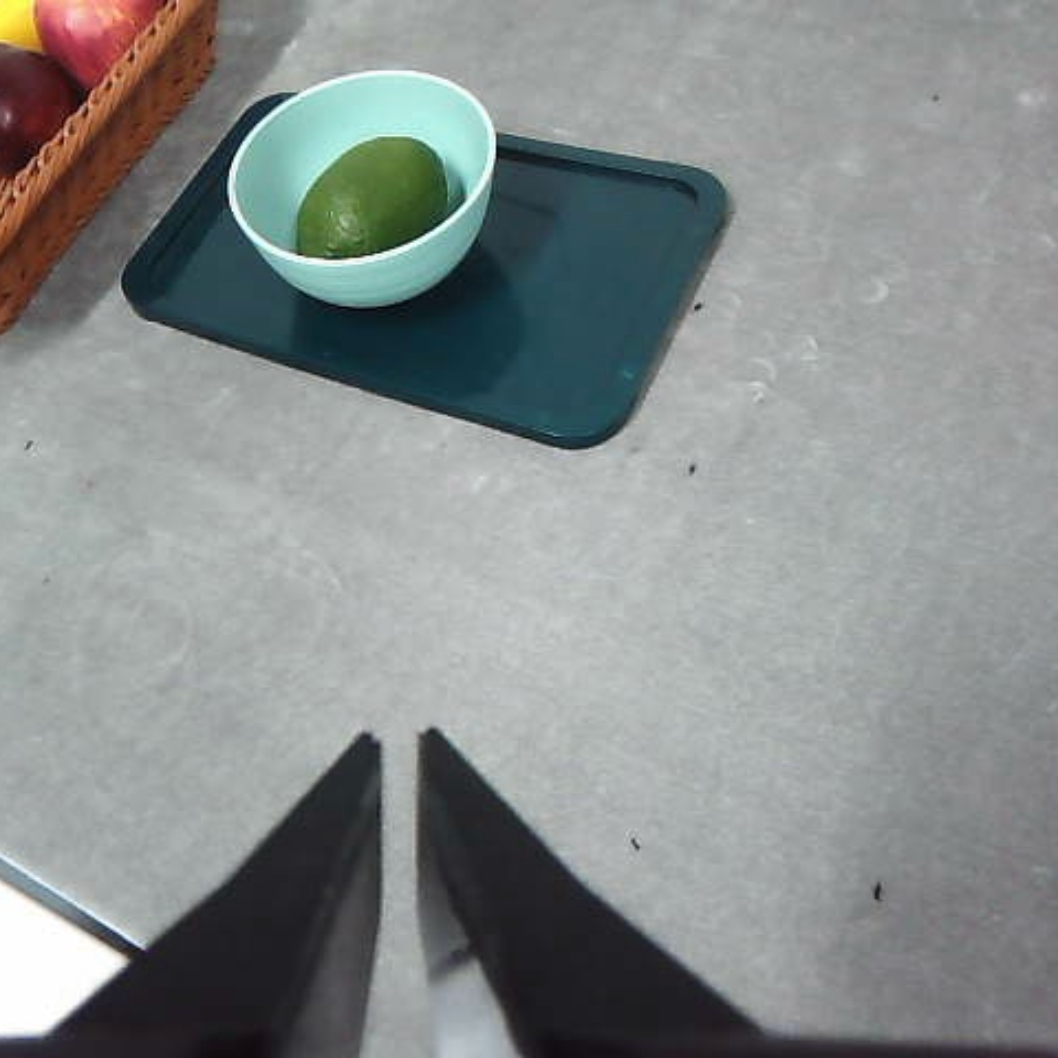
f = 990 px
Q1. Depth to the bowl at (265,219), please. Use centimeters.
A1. 45.1 centimeters

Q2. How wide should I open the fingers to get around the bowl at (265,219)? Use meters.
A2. 0.114 meters

